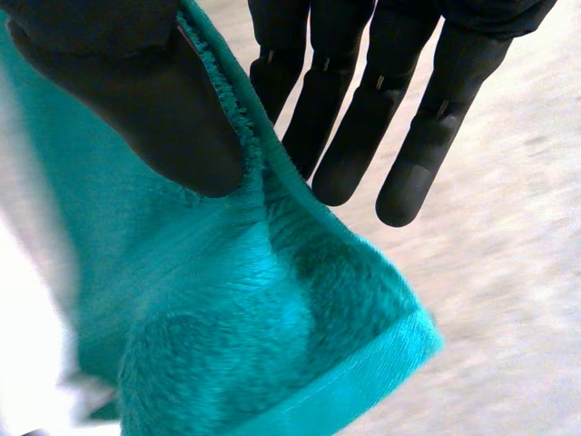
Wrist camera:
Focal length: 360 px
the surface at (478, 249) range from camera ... 61 centimeters.
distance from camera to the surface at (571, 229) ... 62 centimeters.
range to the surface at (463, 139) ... 61 centimeters.
